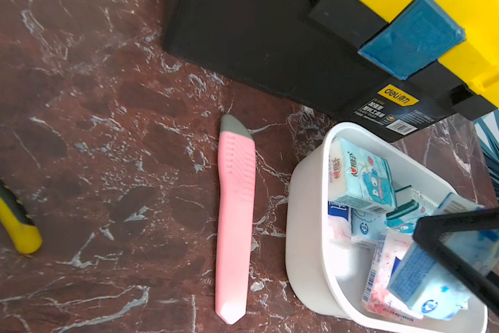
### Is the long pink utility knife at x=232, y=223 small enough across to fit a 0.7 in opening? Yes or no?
no

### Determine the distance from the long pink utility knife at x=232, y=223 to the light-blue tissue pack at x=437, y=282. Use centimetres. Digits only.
15.6

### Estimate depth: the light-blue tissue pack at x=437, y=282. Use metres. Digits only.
0.213

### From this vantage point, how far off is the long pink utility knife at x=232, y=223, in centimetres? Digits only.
23.3

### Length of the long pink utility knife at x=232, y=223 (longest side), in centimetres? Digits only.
15.5

